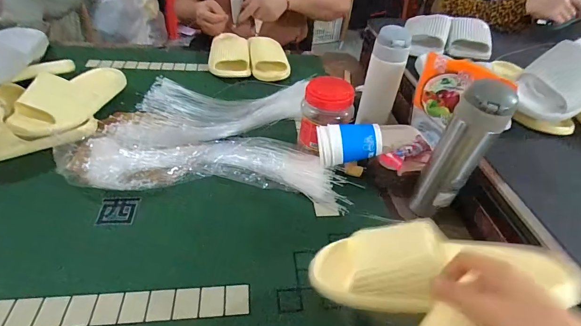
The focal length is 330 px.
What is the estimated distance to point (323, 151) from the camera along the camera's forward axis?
0.541m

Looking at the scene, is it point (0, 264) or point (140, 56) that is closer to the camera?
point (0, 264)

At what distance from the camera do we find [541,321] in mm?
233

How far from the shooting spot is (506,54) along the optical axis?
1011 mm

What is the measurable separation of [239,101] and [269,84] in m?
0.147

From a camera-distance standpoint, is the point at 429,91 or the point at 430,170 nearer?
the point at 430,170

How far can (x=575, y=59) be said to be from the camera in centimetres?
56.3

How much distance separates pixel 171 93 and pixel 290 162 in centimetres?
38.8

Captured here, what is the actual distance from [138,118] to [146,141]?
0.337 feet

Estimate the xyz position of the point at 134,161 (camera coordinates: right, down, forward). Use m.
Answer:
(-0.254, -0.002, 0.545)

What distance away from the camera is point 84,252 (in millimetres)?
515

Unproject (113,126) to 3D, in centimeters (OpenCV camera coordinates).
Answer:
(-33.6, -6.9, 63.5)

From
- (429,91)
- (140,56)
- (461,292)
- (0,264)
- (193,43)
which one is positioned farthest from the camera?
(193,43)

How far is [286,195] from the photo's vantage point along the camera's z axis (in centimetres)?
56.3

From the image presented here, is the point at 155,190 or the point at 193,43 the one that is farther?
the point at 193,43

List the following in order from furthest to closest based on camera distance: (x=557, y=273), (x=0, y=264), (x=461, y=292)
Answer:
1. (x=0, y=264)
2. (x=557, y=273)
3. (x=461, y=292)

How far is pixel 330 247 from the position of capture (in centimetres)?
39.1

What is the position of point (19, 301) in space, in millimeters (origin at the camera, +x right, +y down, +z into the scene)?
(-327, 168, 402)

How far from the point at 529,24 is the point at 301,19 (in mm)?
686

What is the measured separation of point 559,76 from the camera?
0.583 m

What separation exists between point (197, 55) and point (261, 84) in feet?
1.316

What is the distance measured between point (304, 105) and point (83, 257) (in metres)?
0.436

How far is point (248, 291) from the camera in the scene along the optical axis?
17.06 inches
